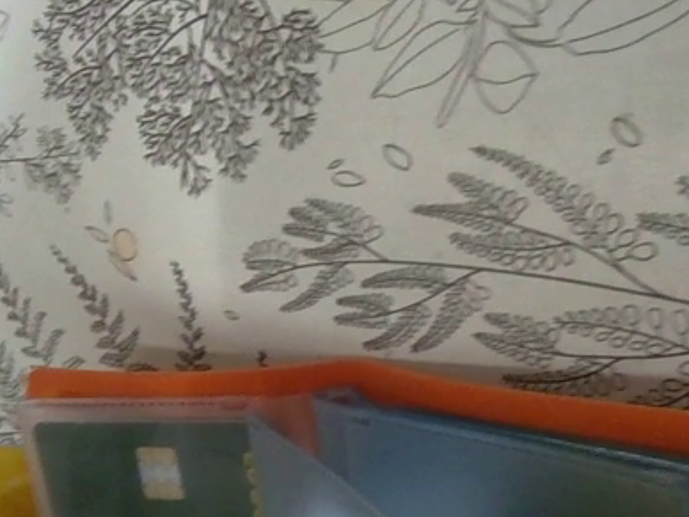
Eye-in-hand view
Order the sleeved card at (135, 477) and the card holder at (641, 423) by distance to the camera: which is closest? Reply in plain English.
In the comparison between the sleeved card at (135, 477) and the card holder at (641, 423), the closer to the camera is the card holder.
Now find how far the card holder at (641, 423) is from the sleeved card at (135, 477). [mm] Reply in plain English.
The sleeved card at (135, 477) and the card holder at (641, 423) are 92 millimeters apart.
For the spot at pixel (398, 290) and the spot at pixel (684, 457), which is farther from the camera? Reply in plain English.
When the spot at pixel (398, 290) and the spot at pixel (684, 457) are compared by camera distance, the farther is the spot at pixel (398, 290).
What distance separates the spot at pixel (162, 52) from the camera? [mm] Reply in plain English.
Measured from the camera, the spot at pixel (162, 52) is 139 millimeters away.
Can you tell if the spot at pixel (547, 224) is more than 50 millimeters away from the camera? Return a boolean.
True
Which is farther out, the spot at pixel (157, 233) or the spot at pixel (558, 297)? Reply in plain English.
Of the two, the spot at pixel (157, 233) and the spot at pixel (558, 297), the farther is the spot at pixel (157, 233).
